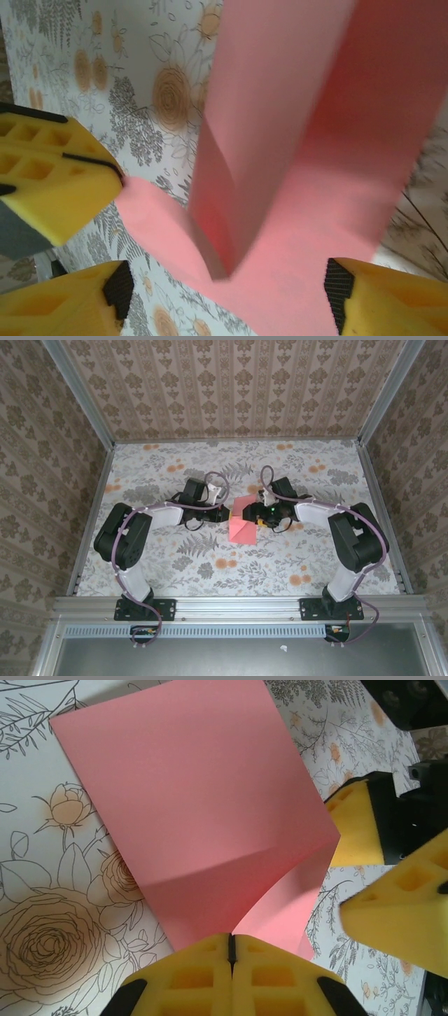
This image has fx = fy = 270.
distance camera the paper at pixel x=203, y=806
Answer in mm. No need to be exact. 131 millimeters
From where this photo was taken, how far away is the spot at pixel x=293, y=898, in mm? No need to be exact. 132 millimeters
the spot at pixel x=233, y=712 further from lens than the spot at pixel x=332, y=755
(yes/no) no
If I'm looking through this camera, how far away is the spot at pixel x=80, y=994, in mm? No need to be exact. 108 millimeters
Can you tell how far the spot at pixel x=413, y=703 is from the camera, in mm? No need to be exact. 127 millimeters
